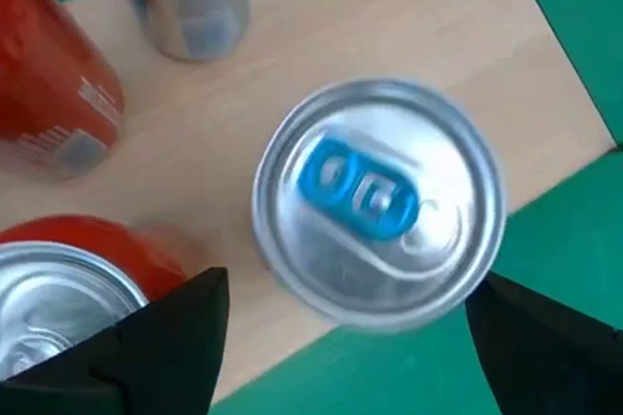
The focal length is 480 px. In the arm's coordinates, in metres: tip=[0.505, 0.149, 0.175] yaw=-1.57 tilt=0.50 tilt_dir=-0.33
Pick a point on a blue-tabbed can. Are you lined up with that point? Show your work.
Blue-tabbed can: pixel (378, 204)
Spot straight below the gripper: (348, 289)
Gap right in the image ≈ 0.004 m
Gap up in the image ≈ 0.018 m
Image right, in the arm's axes = (cos(yaw), sin(yaw)) = (cos(-1.57), sin(-1.57)) = (0.001, -1.000)
Image up, in the arm's axes = (-sin(yaw), cos(yaw)) = (1.000, 0.001)
Move = gap right · image right + gap up · image up = 0.004 · (0.001, -1.000) + 0.018 · (1.000, 0.001) = (0.018, -0.004) m
New position = tip + move = (0.505, 0.149) + (0.018, -0.004) = (0.523, 0.145) m
Distance to move = √(0.018² + (-0.004)²) = 0.018 m
Lined up (within 0.02 m)? 0.018 < 0.02, so yes
